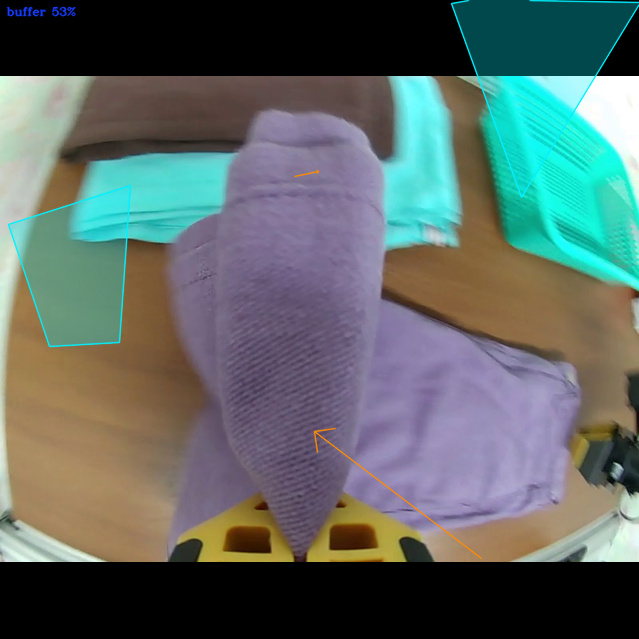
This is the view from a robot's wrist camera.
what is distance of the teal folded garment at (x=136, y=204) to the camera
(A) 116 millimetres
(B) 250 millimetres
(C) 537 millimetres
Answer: B
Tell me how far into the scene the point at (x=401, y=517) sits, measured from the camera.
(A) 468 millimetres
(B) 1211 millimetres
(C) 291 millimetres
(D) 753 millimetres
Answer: C
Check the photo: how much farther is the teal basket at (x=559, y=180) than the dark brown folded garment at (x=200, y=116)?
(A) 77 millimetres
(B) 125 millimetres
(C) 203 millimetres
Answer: B
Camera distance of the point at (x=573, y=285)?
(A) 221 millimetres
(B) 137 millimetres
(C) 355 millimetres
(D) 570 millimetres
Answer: C
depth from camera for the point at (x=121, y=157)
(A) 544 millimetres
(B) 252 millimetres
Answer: B
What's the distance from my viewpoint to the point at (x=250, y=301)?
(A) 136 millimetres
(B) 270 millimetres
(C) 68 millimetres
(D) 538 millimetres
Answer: C
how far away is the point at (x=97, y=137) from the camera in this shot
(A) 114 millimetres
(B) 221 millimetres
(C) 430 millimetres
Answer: B
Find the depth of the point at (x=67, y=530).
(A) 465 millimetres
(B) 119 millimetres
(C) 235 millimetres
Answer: C
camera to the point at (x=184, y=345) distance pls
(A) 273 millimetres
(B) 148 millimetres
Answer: A
